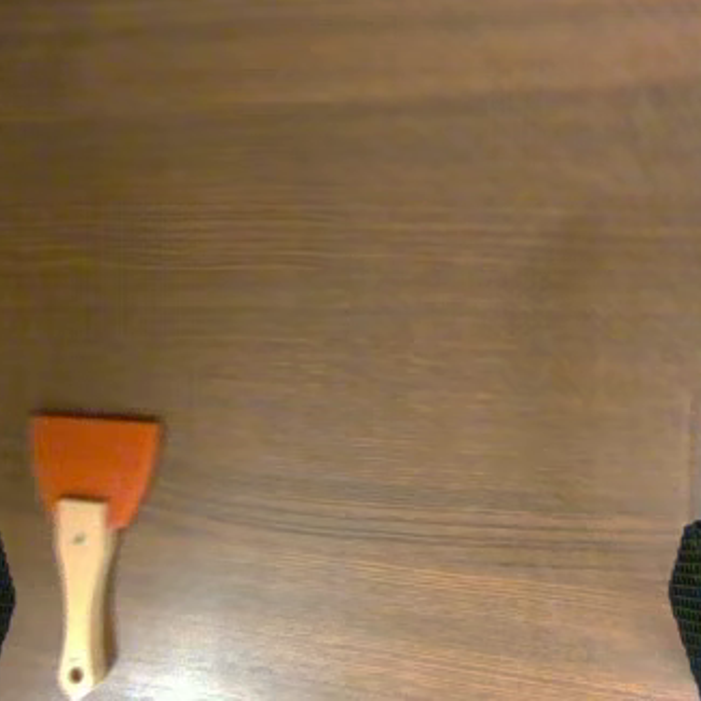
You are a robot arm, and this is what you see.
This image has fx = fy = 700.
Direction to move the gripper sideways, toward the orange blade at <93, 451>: left.
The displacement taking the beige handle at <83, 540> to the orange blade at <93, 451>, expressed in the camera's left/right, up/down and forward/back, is 0.4cm to the right, 5.6cm up and 0.9cm forward.
